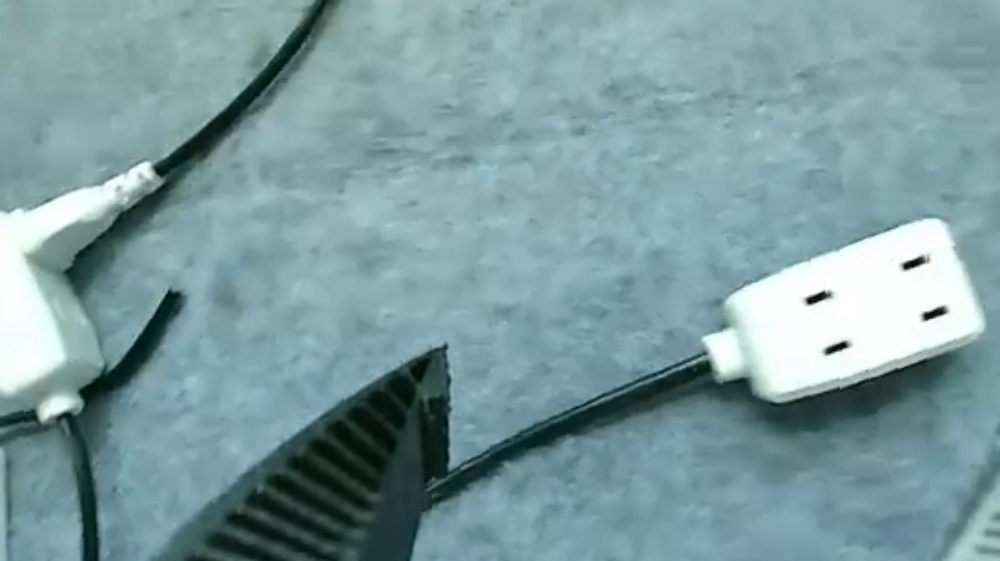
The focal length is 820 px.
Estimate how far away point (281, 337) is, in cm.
22.7
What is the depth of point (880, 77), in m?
0.205
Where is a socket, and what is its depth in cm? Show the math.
Pixel: (855, 312)
Edge pixels: (817, 258), (862, 379)
Size in the image = sqrt((862 - 817)**2 + (379 - 258)**2) = 129 px
Real size ~ 2.8 cm
Depth = focal length * real size / size in the image = 820 * 2.8 / 129 = 17.8 cm
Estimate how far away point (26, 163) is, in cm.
24.8
